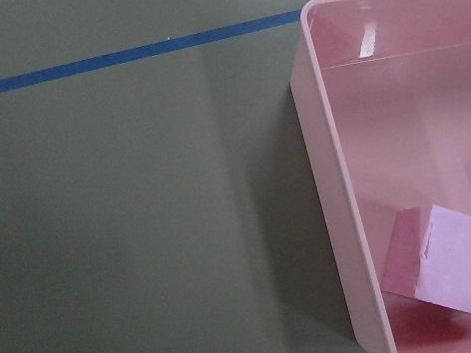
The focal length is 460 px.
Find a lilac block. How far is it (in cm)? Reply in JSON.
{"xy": [448, 255], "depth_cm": 32.0}
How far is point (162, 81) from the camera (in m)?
0.368
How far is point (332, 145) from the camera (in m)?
0.282
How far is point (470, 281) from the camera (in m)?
0.318
